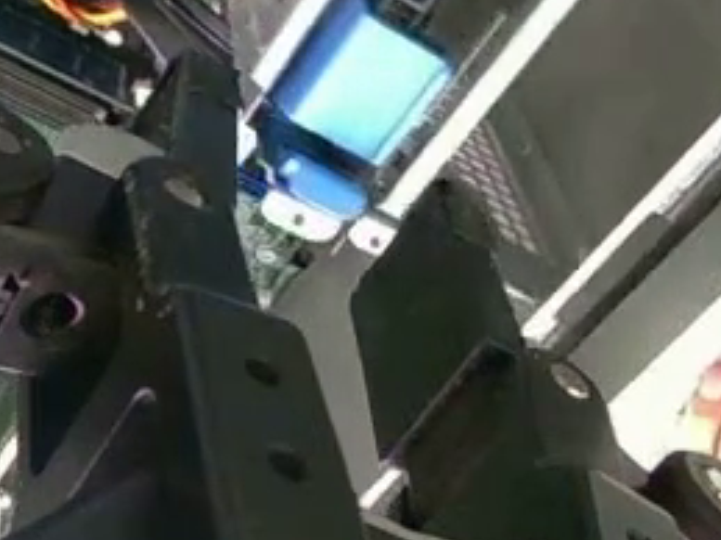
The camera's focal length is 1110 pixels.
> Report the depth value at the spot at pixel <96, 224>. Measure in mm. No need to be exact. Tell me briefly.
Approximately 113 mm.
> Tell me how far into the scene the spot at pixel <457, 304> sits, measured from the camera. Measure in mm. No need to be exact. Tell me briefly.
Looks like 134 mm.
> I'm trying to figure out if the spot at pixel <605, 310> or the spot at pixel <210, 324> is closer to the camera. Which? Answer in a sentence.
Pretty sure it's the spot at pixel <210, 324>.
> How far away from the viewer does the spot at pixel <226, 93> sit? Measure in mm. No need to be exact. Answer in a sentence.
It's roughly 145 mm from the lens.
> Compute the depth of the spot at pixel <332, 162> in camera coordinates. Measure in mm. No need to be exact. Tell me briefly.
231 mm from the camera.
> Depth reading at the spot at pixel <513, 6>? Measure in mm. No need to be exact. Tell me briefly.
Looks like 218 mm.
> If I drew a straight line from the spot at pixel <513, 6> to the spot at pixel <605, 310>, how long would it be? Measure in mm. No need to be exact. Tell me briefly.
Roughly 68 mm.
